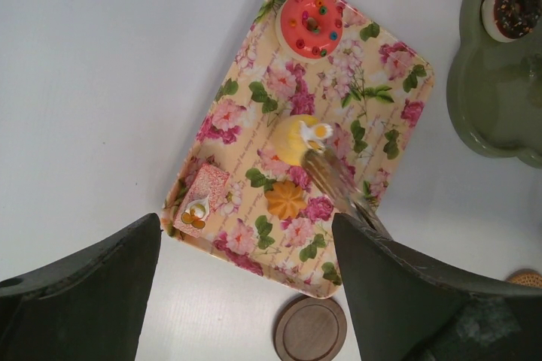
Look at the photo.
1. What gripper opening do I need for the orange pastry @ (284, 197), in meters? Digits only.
0.038
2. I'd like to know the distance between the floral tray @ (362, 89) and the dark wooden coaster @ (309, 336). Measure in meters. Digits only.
0.285
